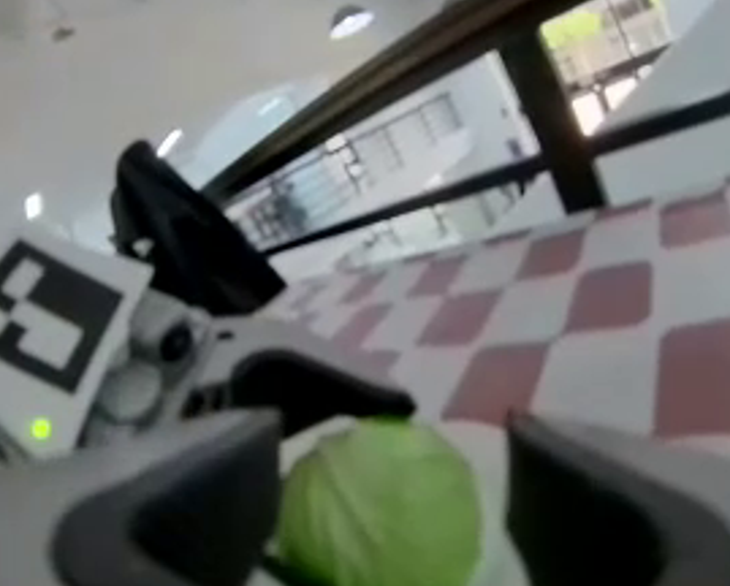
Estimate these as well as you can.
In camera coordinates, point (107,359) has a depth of 0.14 m.
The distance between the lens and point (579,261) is 0.34 m.
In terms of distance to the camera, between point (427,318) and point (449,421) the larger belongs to point (427,318).
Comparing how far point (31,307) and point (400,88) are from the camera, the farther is point (400,88).
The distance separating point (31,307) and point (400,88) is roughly 0.52 m.
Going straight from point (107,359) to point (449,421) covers 0.21 m.
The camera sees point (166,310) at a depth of 0.17 m.
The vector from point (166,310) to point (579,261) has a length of 0.33 m.
